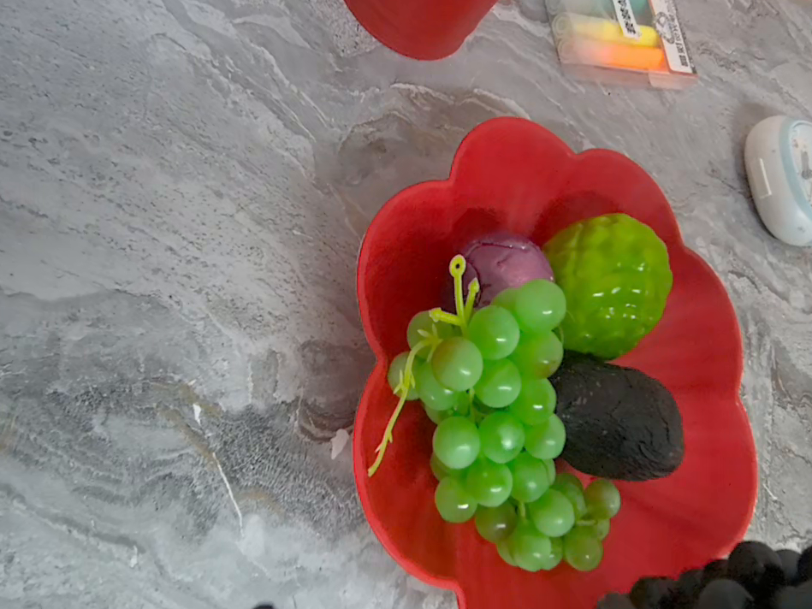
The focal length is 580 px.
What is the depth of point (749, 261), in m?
0.465
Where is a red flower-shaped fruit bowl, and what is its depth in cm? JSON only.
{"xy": [518, 185], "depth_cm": 31.0}
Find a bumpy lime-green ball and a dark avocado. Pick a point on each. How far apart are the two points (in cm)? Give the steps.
Bumpy lime-green ball: at (610, 259), depth ≈ 27.9 cm
Dark avocado: at (616, 405), depth ≈ 28.0 cm
Difference in the image plane ≈ 6.7 cm
Depth difference = 28.0 - 27.9 = 0.1 cm
Distance = sqrt(difference in the image plane^2 + depth difference^2) = sqrt(6.7^2 + 0.1^2) = 6.7 cm
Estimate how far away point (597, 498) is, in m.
0.289
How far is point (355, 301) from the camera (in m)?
0.282
